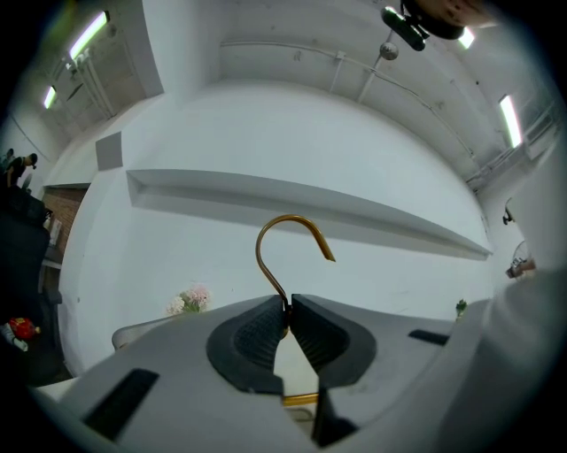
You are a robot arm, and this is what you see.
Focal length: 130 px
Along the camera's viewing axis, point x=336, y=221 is 65.1 cm out.
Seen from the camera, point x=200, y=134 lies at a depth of 56.5 cm.
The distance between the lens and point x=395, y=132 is 99.9 cm.
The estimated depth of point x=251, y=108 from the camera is 71.9 cm.
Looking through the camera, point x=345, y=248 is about 60.9 cm away.
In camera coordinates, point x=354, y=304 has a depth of 52.2 cm.
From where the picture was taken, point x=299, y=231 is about 60.8 cm away.
